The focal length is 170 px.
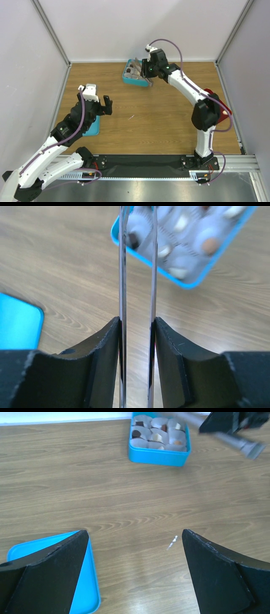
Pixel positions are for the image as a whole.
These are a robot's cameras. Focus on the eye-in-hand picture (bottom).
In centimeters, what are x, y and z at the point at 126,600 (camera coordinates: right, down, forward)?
(-2.2, 19.4, 36.6)

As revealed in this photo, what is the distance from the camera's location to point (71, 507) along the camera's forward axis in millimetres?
444

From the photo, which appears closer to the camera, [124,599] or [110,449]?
[124,599]

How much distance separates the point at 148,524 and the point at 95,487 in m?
0.186

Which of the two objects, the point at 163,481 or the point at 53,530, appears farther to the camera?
the point at 163,481

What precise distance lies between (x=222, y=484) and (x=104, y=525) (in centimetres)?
38.6

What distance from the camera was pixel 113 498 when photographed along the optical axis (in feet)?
1.526

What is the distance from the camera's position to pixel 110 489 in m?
0.476

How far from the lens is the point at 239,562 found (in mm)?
73

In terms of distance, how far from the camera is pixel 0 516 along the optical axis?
1.381 feet

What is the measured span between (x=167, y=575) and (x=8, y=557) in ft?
1.220

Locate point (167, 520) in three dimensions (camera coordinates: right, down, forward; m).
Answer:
(0.087, 0.017, 0.452)

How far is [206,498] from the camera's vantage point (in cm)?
49.0

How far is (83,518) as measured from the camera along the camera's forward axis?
0.434m

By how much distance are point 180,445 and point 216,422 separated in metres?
0.248

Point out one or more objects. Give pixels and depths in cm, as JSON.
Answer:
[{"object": "small white scrap", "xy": [172, 542], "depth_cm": 42.8}, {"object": "teal lid", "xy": [82, 580], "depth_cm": 37.2}]

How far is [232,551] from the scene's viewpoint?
0.093 metres

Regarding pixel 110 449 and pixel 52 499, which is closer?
pixel 52 499
